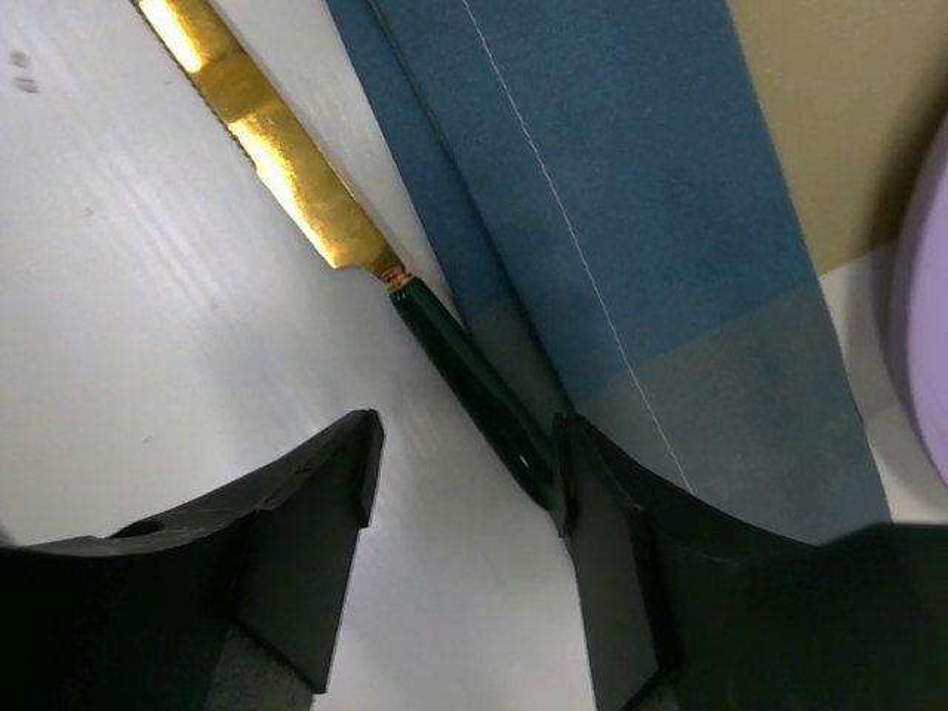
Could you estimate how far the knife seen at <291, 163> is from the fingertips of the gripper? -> 7.9 cm
